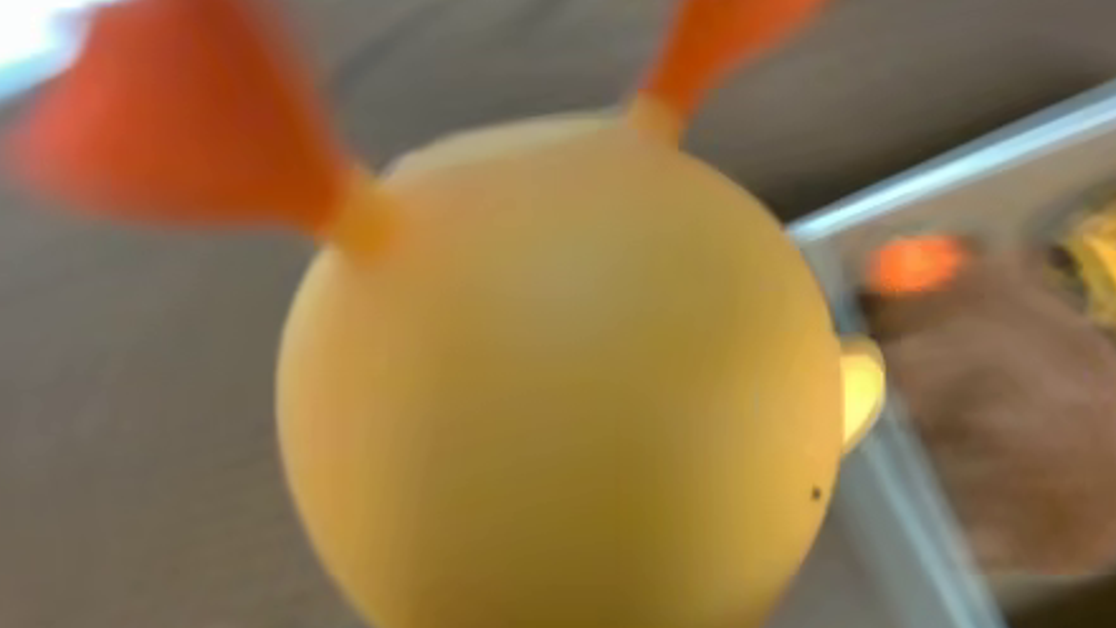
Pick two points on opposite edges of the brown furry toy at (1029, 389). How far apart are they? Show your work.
True span ≈ 11.9 cm
Edge pixels: (956, 238), (1114, 564)
Apparent span = √((1114 − 956)² + (564 − 238)²) = 362 px
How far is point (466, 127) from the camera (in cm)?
41.4
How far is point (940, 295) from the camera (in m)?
0.272
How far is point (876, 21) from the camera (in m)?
0.401
